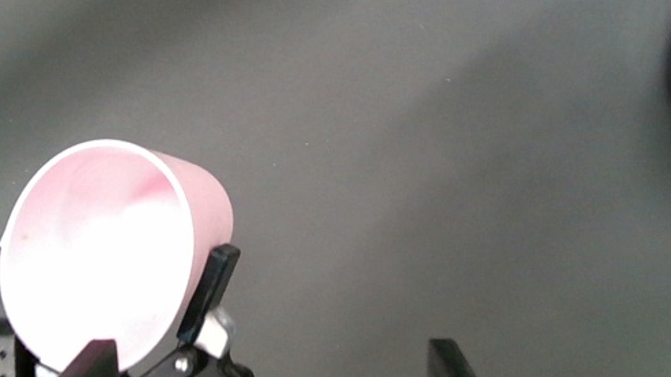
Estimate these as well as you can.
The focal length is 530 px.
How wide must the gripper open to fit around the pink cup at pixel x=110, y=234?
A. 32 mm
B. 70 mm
B. 70 mm

